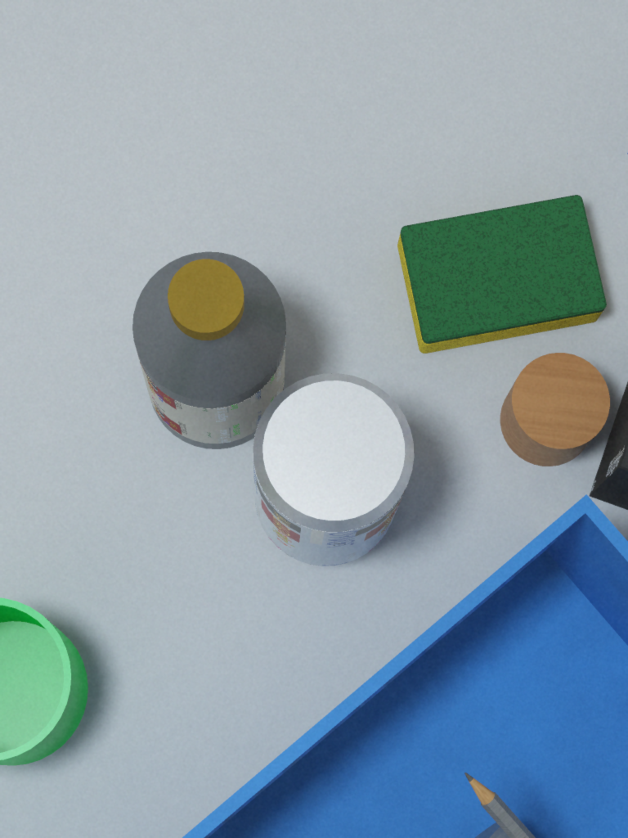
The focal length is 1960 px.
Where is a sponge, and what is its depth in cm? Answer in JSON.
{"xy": [500, 273], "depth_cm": 91.3}
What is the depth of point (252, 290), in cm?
80.3
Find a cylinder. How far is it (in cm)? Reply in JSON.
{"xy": [554, 409], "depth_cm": 88.2}
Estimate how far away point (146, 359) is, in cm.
81.2
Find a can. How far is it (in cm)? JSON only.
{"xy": [330, 467], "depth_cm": 79.7}
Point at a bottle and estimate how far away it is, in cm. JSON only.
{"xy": [211, 347], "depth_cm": 78.9}
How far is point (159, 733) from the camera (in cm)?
89.5
